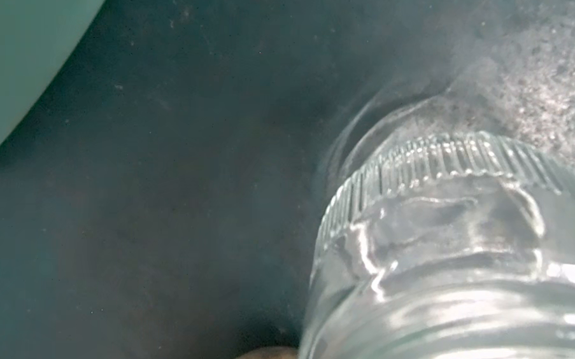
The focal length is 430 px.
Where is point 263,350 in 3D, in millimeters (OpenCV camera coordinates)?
(-9, 63, 174)

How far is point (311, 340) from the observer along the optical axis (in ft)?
0.34

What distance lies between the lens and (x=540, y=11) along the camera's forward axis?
118 millimetres

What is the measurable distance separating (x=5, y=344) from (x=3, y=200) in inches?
2.73

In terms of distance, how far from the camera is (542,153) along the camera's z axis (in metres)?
0.13

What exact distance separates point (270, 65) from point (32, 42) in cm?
6.5

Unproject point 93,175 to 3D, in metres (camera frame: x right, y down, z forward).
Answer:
(-0.070, -0.002, 0.163)

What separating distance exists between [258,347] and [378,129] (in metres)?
0.10

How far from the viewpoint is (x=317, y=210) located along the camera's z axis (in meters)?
0.15

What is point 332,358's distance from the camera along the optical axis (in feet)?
0.30

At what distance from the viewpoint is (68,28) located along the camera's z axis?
126 millimetres

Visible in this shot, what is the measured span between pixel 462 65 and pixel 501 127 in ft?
0.07

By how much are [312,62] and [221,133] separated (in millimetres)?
39

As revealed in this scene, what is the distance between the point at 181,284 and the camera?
17.5cm

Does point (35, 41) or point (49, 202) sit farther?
point (49, 202)

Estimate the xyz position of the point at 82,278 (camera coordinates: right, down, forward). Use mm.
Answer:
(-82, 37, 182)

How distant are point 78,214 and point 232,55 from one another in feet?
0.28

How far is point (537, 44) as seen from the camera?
0.12 metres

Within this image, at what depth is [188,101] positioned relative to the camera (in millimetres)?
146
